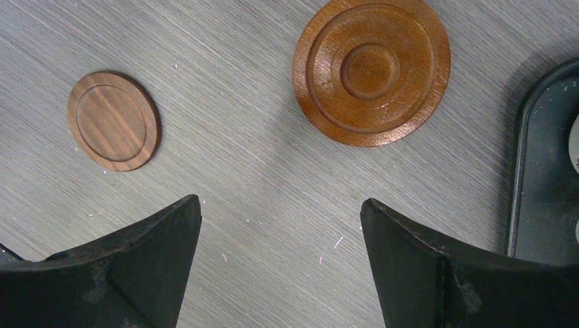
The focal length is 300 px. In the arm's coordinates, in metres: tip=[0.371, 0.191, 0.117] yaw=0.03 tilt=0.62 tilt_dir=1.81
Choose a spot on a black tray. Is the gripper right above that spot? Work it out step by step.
Black tray: at (541, 240)
Where the gripper would land: (300, 156)
Gap right in the image ~ 0.196 m
Gap up in the image ~ -0.062 m
Image right, in the arm's axes = (cos(yaw), sin(yaw)) = (cos(0.03), sin(0.03)) = (1.000, 0.030)
Image up, in the arm's axes = (-sin(yaw), cos(yaw)) = (-0.030, 1.000)
Move = gap right * image right + gap up * image up = 0.196 * (1.000, 0.030) + (-0.062) * (-0.030, 1.000) = (0.198, -0.056) m
Target = tip + move = (0.371, 0.191) + (0.198, -0.056) = (0.569, 0.135) m
Length of the move = sqrt(0.198**2 + (-0.056)**2) = 0.206 m
Lined up (within 0.02 m)? 0.206 >= 0.02, so no
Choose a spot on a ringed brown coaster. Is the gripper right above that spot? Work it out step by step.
Ringed brown coaster: at (373, 56)
Where the gripper would land: (300, 156)
Gap right in the image ~ 0.052 m
Gap up in the image ~ 0.078 m
Image right, in the arm's axes = (cos(yaw), sin(yaw)) = (cos(0.03), sin(0.03)) = (1.000, 0.030)
Image up, in the arm's axes = (-sin(yaw), cos(yaw)) = (-0.030, 1.000)
Move = gap right * image right + gap up * image up = 0.052 * (1.000, 0.030) + 0.078 * (-0.030, 1.000) = (0.050, 0.080) m
Target = tip + move = (0.371, 0.191) + (0.050, 0.080) = (0.421, 0.271) m
Length of the move = sqrt(0.050**2 + 0.080**2) = 0.094 m
Lined up (within 0.02 m)? 0.094 >= 0.02, so no
